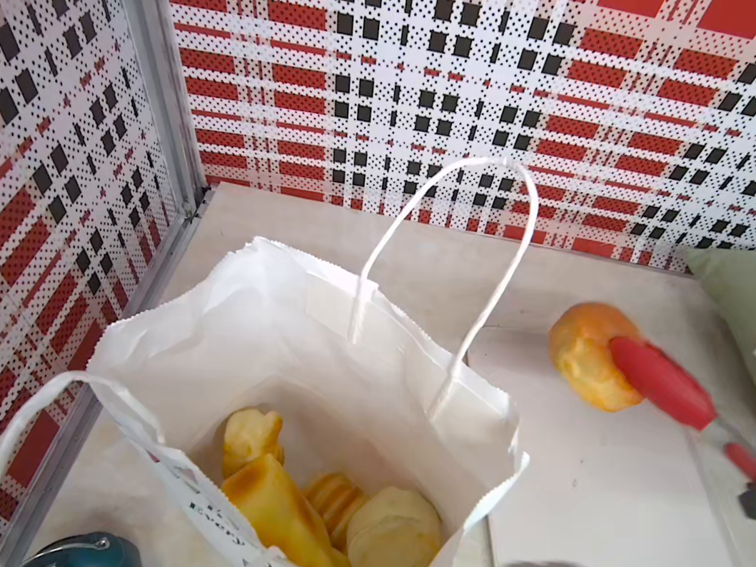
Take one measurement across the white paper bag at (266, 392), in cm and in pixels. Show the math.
Actual size: about 22.9 cm
Edges: (87, 369), (518, 426)
Size in pixels = sqrt((518 - 87)^2 + (426 - 369)^2) = 435 px
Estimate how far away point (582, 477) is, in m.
0.540
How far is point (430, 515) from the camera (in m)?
0.386
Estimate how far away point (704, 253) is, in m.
0.678
